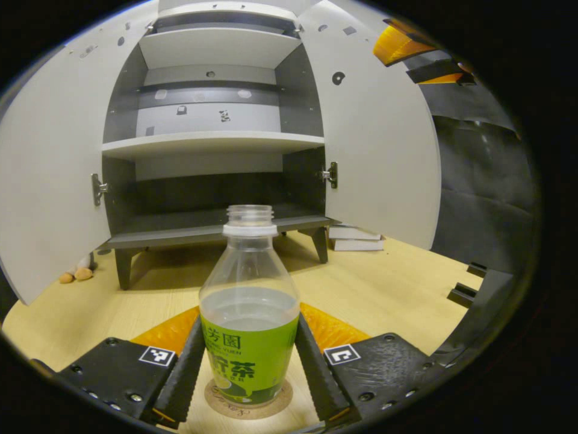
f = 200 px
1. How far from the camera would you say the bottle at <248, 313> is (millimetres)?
85
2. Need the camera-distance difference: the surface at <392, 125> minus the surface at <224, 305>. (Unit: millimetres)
144
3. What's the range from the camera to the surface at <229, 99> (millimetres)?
506
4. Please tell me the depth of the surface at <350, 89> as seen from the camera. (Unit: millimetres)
278
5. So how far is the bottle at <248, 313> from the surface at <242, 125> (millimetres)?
629
